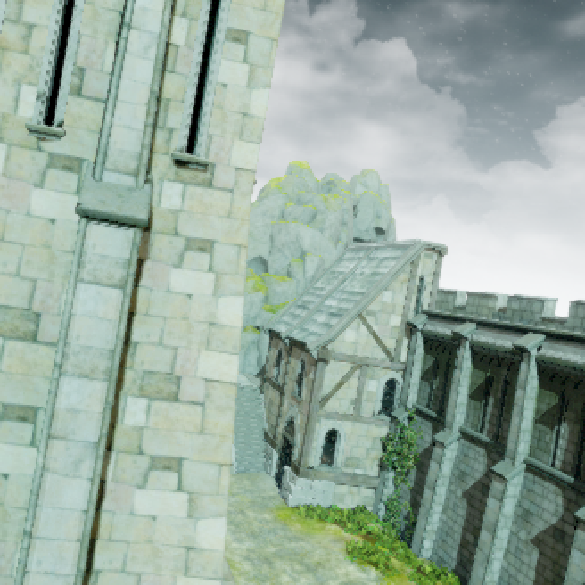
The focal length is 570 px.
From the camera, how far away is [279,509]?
2715cm

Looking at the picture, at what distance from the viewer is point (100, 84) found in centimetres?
713

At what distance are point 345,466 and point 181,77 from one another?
2417 cm

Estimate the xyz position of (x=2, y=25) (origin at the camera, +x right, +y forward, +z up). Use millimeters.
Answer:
(-3735, 6698, 3448)

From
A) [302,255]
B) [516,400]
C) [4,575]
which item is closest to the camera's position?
[4,575]

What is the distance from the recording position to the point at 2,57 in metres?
6.72

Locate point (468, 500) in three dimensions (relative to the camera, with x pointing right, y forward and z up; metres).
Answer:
(6.46, 23.71, -7.89)

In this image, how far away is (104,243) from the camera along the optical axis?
22.1ft

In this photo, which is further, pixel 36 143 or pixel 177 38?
pixel 177 38

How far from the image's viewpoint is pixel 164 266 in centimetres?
744

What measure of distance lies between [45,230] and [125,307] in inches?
59.8

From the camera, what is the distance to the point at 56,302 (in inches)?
275

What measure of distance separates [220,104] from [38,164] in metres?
2.58

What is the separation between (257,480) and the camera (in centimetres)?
3030

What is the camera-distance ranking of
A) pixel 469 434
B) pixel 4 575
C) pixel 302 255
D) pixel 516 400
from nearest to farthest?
1. pixel 4 575
2. pixel 516 400
3. pixel 469 434
4. pixel 302 255

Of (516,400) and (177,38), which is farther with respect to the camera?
(516,400)

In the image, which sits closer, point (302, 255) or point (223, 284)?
point (223, 284)

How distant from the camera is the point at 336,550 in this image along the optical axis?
23894mm

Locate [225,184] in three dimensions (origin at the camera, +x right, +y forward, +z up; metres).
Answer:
(-0.96, 7.72, 1.50)

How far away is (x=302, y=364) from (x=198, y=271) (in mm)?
22978

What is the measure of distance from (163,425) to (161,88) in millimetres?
4492

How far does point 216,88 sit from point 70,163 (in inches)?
87.9

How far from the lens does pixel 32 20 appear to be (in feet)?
22.3
